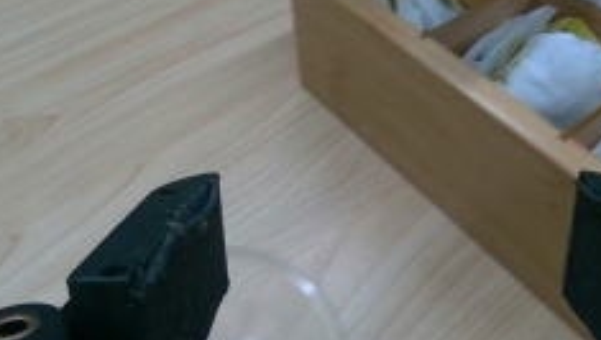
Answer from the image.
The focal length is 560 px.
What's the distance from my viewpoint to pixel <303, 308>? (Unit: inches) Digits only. 9.1
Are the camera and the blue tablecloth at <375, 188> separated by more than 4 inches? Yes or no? blue tablecloth not found
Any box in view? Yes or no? yes
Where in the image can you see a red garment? not in frame
